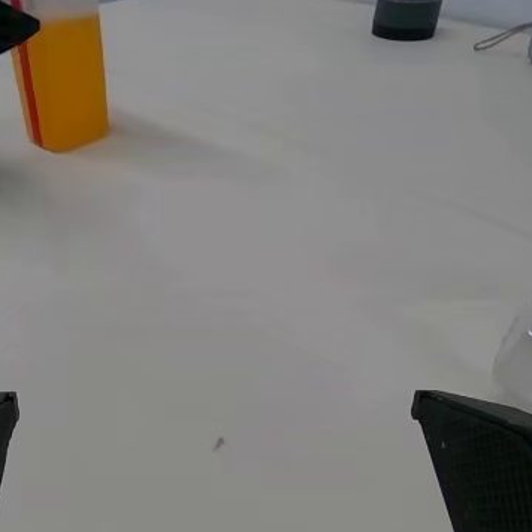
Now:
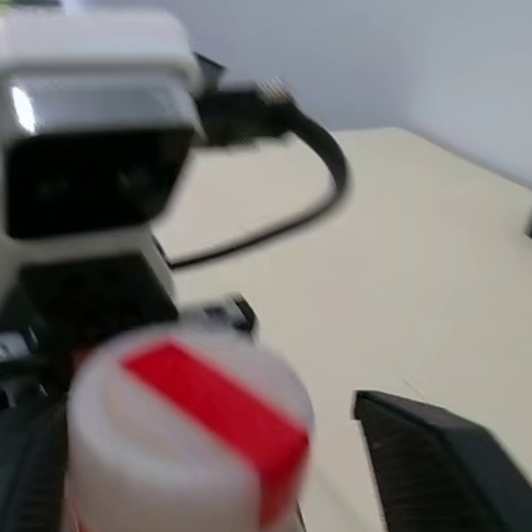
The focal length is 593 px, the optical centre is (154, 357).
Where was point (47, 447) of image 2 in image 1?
on the gripper
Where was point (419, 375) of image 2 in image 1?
[328, 142]
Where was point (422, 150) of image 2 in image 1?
out of view
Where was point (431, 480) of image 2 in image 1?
on the gripper
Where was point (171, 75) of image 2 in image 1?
out of view
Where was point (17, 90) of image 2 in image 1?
out of view
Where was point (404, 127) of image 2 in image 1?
out of view
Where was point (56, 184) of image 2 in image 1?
moved
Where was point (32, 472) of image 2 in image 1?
on the gripper
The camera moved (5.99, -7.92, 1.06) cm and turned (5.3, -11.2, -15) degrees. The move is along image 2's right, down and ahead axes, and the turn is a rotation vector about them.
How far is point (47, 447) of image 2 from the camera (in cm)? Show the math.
Match in image 1: it moves with the camera, so can't triangulate
Depth by eye ≈ 8.8 cm
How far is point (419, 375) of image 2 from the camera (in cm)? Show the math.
Match in image 1: (328, 142)
Lens distortion: small
Without the rotation = (328, 142) rotated by (-5.3, 11.2, 15) degrees = (503, 256)
Disparity in y = 256 - 375 = -119 px
Pixels from centre = 256 - 357 = -101 px
Depth = (focal length × move down - pixels from centre × move ahead) / disparity = (593 × (-7.92) - (-101) × 1.06) / (-119) = (-4696.56 - (-107.06)) / (-119) = -4589.5 / (-119) = 38.6 cm
